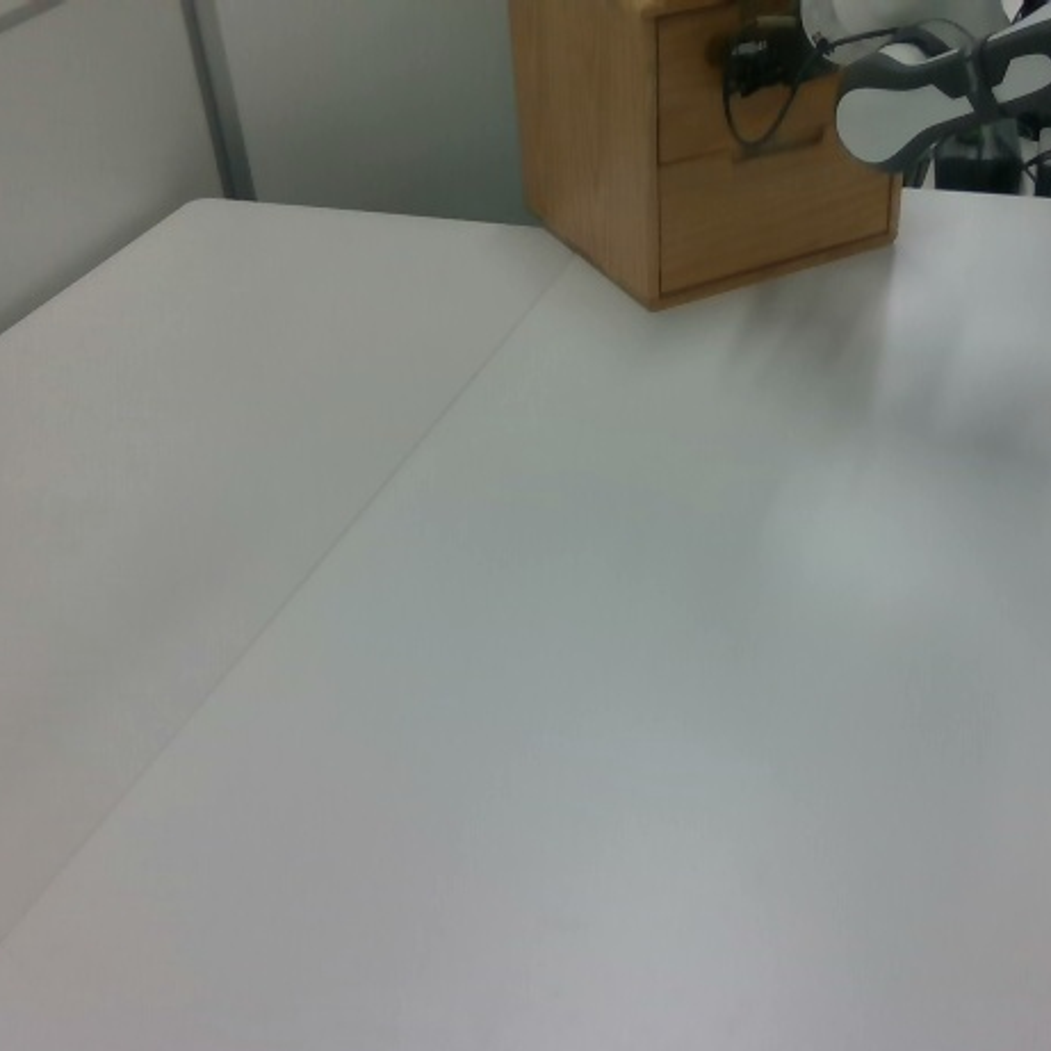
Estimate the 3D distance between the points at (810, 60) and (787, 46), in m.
0.027
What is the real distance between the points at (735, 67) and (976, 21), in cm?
26.3
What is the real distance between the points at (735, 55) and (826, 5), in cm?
12.8
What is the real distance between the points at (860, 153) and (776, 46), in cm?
20.1
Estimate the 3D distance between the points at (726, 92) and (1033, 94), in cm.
44.7
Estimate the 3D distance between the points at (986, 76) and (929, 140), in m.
0.082
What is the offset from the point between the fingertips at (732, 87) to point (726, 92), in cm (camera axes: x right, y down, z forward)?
-0.9, 1.0, -1.6
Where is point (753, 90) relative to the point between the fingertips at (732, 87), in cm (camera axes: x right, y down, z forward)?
2.0, 0.7, -1.3
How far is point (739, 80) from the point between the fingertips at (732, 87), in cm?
5.4
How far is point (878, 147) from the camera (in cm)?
118.9
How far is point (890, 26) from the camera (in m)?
1.223
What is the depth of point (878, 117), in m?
1.171
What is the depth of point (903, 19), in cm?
120.7
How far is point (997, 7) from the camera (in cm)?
118.5
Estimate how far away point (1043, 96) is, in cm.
107.6
